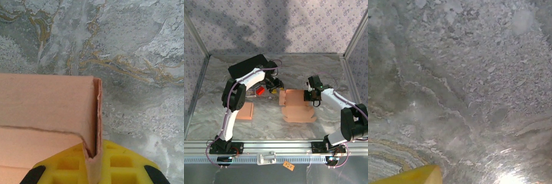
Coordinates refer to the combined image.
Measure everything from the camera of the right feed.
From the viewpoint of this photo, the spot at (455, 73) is eleven centimetres away.
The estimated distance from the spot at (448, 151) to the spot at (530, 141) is six centimetres.
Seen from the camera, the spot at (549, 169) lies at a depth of nineteen centimetres.
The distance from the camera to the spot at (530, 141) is sixteen centimetres.
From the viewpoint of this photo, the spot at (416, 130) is twelve centimetres away.
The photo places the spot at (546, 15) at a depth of eleven centimetres.
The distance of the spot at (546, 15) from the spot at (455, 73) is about five centimetres.
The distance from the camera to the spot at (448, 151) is thirteen centimetres.
